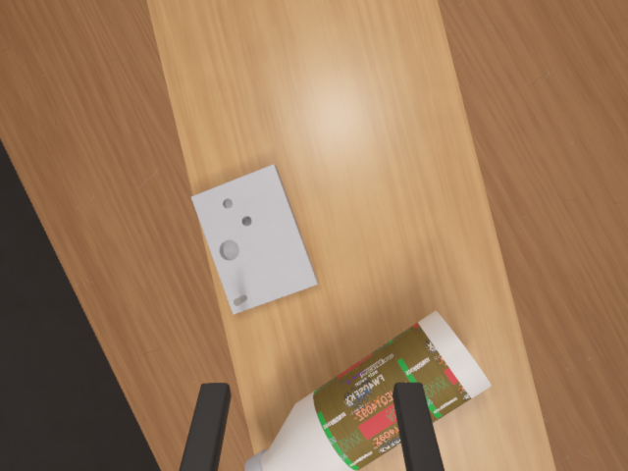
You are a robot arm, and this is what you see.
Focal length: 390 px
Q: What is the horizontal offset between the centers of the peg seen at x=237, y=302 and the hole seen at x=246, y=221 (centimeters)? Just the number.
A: 6.0
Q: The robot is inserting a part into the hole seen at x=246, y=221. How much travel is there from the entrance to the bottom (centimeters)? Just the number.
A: 0.8
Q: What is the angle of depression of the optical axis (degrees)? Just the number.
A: 84
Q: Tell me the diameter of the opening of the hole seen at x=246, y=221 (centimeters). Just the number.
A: 0.8
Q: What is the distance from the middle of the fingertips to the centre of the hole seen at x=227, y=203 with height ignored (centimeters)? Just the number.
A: 11.1
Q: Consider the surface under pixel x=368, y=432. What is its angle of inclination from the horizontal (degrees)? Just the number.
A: 4
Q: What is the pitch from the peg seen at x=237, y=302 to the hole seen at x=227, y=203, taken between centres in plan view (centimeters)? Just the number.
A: 7.4
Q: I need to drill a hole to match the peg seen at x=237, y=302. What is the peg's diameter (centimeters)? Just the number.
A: 0.6
